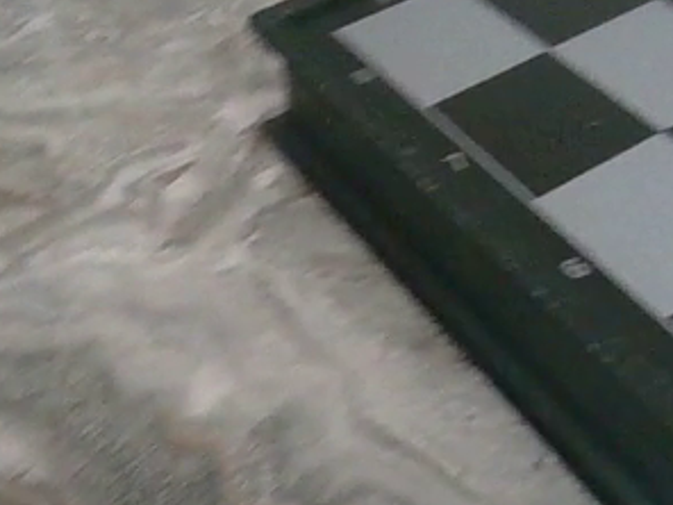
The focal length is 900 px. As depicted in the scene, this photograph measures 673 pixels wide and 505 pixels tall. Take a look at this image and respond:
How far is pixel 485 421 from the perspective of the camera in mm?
212

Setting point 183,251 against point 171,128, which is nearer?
point 183,251

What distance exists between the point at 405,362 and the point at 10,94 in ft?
0.561

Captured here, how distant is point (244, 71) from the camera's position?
0.998ft

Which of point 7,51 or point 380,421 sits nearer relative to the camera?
point 380,421

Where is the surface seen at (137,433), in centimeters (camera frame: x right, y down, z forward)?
(-4.8, 4.4, 21.3)

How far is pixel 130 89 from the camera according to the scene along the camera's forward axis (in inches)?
11.82

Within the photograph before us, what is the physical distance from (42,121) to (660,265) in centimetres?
19.9

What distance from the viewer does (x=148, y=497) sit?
7.96 inches

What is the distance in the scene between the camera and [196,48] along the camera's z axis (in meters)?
0.313

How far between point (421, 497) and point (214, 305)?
7.6 centimetres

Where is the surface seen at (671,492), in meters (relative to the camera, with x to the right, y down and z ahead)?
(0.067, 0.048, 0.181)

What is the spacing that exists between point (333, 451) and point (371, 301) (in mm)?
45

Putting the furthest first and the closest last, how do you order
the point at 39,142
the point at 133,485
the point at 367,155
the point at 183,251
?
the point at 39,142 > the point at 183,251 > the point at 367,155 > the point at 133,485

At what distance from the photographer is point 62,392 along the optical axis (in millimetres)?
221

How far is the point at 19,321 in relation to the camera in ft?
0.776

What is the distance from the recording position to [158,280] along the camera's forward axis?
24.4cm

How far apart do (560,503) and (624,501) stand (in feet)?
0.044

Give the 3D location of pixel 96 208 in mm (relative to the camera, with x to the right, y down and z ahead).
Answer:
(-72, -13, 263)

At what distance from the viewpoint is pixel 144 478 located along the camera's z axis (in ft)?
0.674

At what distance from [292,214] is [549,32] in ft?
0.283

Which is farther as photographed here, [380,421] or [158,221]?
[158,221]

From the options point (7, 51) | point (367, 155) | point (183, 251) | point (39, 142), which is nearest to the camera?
point (367, 155)
